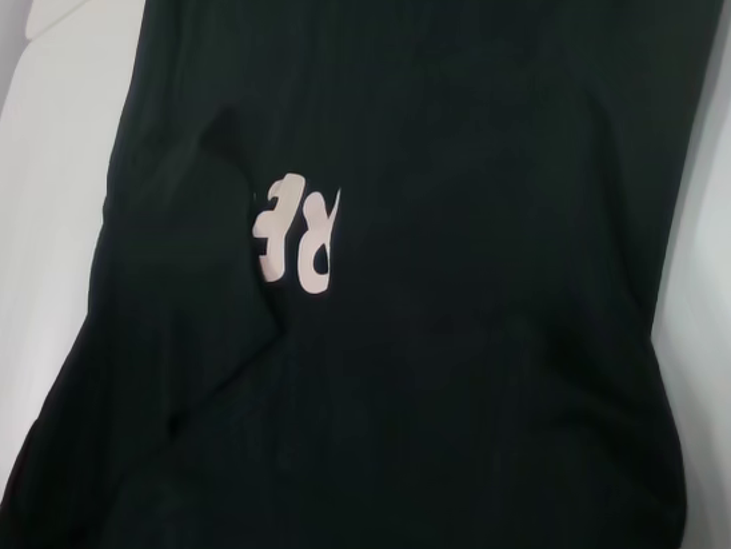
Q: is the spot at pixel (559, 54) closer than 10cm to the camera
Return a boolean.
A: False
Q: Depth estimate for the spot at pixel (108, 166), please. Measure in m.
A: 0.534m.
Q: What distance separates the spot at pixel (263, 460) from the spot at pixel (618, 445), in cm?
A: 16.4cm.
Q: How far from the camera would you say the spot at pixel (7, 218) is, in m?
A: 0.700m.
